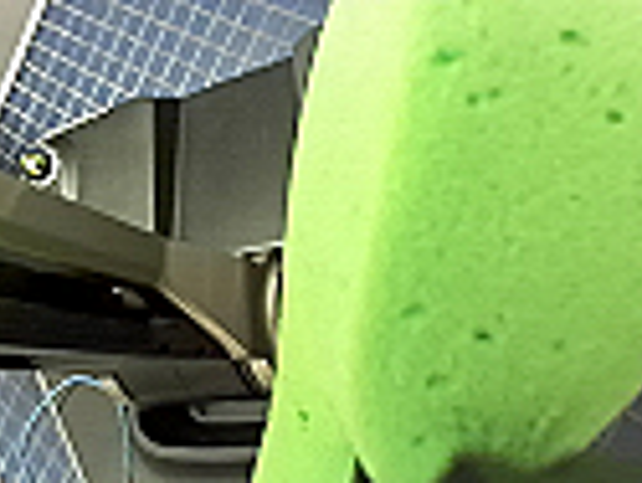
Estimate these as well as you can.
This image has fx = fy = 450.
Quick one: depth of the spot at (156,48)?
Around 93cm
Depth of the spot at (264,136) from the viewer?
Around 54cm
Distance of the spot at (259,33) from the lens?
Around 84cm
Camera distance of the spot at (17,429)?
Around 97cm
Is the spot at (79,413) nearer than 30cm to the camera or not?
No
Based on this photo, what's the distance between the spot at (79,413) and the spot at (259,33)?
Around 69cm
